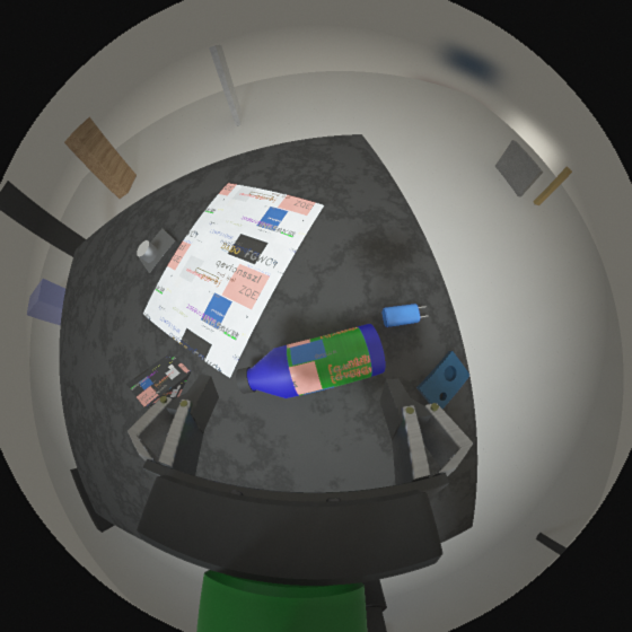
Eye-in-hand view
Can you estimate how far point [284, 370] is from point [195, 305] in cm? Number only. 19
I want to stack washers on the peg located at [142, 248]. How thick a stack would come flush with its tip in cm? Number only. 3
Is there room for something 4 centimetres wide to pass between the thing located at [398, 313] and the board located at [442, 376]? yes
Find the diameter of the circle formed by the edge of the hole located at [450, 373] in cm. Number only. 2
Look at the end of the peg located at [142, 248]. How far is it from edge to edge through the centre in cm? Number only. 3
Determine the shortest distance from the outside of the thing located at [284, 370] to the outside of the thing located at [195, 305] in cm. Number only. 3
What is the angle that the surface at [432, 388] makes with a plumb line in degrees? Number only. 90
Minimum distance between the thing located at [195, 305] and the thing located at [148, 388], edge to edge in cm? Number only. 2
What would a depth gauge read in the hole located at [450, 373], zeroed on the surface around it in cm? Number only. 1
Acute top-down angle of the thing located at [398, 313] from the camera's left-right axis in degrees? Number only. 7
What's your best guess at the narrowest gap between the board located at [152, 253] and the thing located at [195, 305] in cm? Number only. 1
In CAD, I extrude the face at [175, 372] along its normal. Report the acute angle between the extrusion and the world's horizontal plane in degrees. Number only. 42
